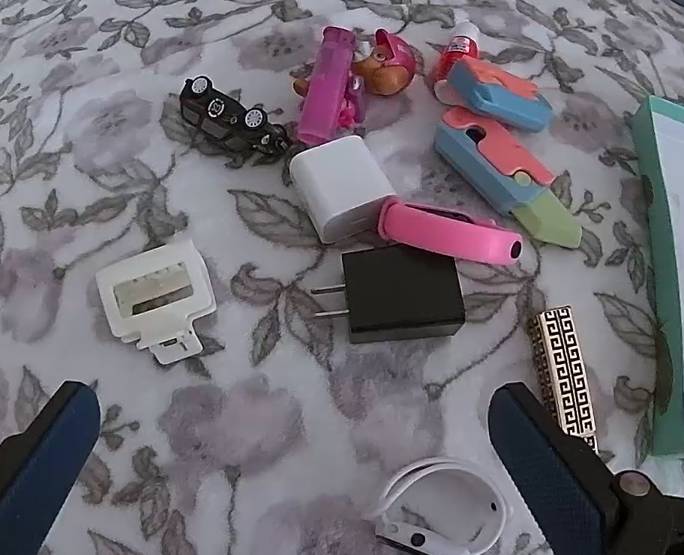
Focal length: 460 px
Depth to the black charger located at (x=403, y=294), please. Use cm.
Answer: 19.9
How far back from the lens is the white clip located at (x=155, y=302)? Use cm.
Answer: 20.0
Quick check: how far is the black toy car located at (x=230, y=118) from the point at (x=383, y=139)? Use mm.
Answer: 90
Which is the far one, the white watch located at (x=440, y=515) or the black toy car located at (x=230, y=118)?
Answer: black toy car
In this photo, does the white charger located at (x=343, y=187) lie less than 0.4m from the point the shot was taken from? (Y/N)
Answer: Y
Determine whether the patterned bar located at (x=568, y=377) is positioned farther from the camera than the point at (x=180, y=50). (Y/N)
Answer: N
